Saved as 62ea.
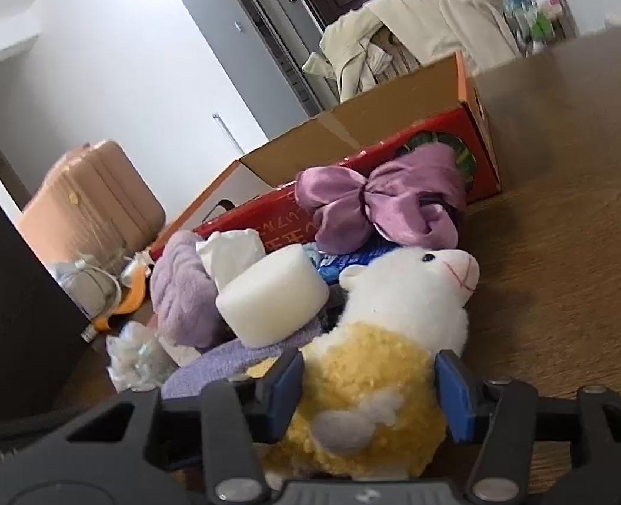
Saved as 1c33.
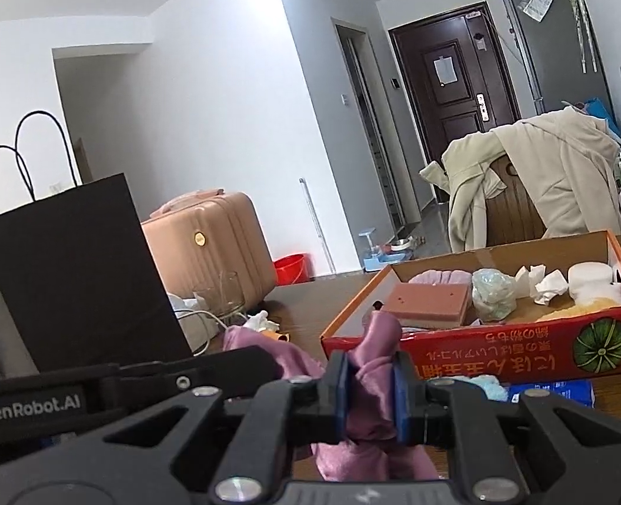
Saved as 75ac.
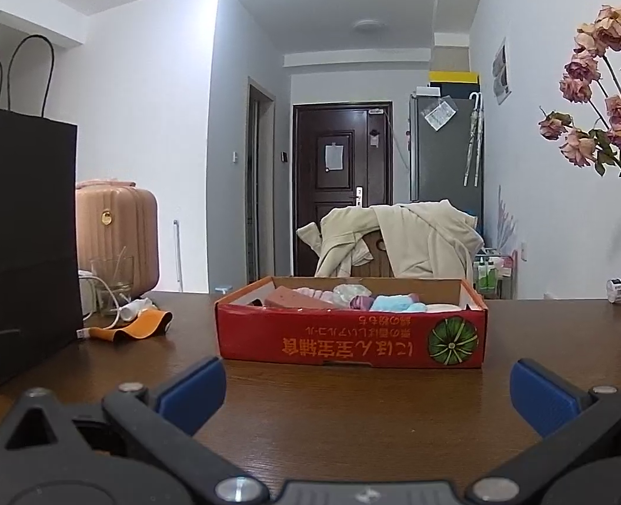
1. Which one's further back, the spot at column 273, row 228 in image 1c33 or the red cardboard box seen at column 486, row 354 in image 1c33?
The spot at column 273, row 228 in image 1c33.
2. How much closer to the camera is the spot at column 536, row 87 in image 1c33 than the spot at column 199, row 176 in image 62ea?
0.69 m.
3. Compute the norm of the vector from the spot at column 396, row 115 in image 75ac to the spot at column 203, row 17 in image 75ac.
2.58 m.
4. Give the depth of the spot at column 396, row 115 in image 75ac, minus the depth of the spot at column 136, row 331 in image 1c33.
4.20 m.
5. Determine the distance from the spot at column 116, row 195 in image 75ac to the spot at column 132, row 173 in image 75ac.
2.59 m.
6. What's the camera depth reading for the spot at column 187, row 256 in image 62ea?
0.29 m.
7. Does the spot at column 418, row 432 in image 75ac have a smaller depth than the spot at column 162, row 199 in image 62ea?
Yes.
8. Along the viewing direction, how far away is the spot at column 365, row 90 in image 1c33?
3.89 m.
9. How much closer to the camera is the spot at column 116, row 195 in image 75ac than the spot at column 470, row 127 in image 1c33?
3.62 m.
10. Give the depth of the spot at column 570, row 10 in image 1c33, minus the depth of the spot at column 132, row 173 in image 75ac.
-0.93 m.
